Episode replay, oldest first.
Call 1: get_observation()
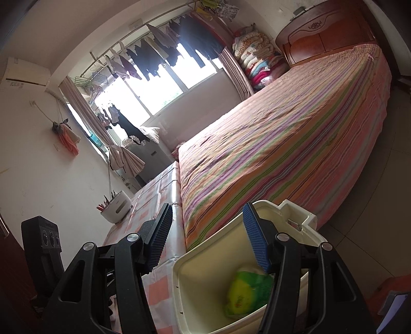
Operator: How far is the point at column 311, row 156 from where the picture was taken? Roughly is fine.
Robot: 372 mm
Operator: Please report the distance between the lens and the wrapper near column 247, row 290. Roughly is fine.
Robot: 220 mm
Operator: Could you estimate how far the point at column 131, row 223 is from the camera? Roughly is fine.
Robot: 642 mm
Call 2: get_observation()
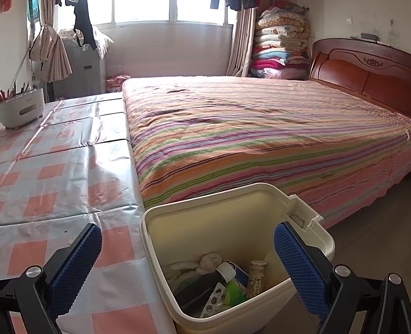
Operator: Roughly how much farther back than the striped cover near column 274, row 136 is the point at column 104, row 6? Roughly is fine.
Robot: 1391 mm
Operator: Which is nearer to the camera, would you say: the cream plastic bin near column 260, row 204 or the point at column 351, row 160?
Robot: the cream plastic bin near column 260, row 204
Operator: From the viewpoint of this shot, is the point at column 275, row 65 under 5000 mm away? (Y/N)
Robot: Y
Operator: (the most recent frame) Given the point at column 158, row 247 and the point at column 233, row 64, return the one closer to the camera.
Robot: the point at column 158, row 247
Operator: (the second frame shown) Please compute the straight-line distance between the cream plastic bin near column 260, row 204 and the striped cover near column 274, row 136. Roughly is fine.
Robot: 243 mm
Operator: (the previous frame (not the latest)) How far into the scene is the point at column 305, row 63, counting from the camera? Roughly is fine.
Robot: 1400 mm
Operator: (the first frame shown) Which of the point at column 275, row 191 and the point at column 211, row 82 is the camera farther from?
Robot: the point at column 211, row 82
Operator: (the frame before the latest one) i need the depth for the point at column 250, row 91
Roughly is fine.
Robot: 2481 mm
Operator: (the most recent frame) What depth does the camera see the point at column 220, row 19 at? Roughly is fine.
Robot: 2557 mm
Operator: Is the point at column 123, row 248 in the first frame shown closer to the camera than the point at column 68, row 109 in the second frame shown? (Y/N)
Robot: Y
